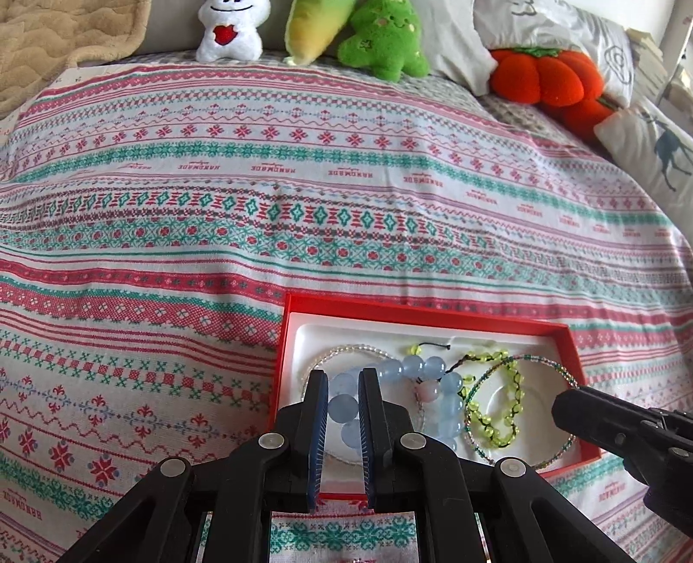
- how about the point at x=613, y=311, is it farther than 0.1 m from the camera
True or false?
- True.
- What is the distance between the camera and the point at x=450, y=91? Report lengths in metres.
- 0.502 m.
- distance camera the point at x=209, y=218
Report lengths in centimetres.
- 22.8 cm.
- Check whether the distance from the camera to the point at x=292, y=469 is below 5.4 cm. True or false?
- False.
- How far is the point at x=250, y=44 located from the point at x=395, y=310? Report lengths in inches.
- 18.3 in.
